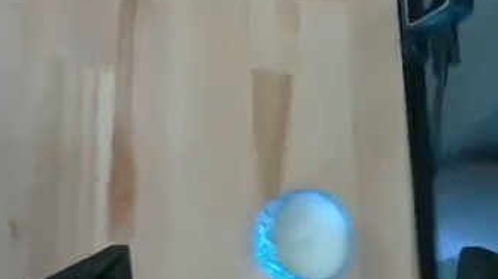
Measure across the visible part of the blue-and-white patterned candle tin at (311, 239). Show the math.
True size ≈ 6.4 cm
Endpoints: (254, 239), (352, 239)
Apparent size = 352 − 254 = 98 px
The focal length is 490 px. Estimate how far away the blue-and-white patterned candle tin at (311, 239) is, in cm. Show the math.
Distance from the camera = focal length × true size / apparent size = 490 × 6.4 / 98 = 32.0 cm
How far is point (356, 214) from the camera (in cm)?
35.7
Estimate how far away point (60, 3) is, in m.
0.31
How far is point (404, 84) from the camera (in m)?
0.40
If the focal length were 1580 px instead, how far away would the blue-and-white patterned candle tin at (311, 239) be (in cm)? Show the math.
Distance from the camera = focal length × true size / apparent size = 1580 × 6.4 / 98 = 103.2 cm
